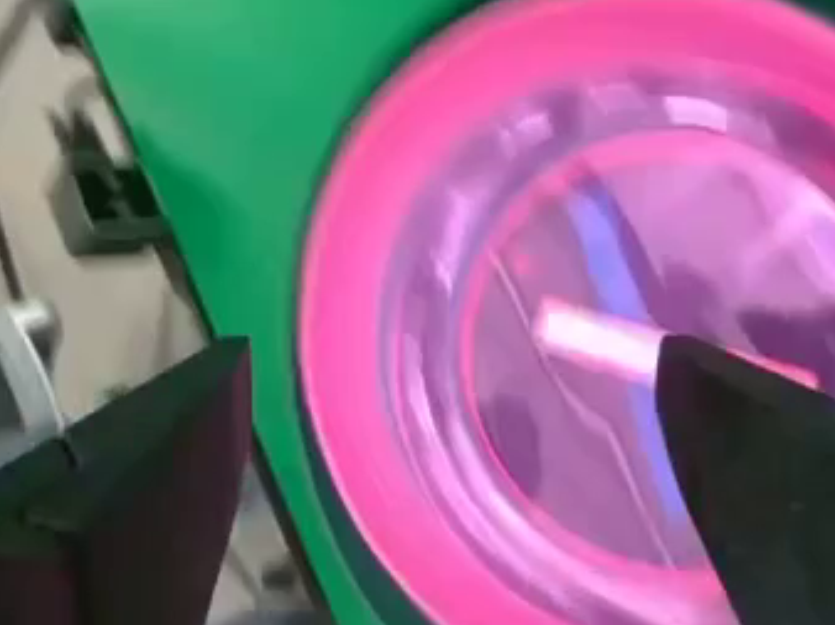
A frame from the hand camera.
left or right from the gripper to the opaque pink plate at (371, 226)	left
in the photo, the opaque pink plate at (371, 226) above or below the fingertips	above
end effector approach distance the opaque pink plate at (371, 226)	0.154 m
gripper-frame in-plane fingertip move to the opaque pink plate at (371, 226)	left by 0.012 m and down by 0.038 m
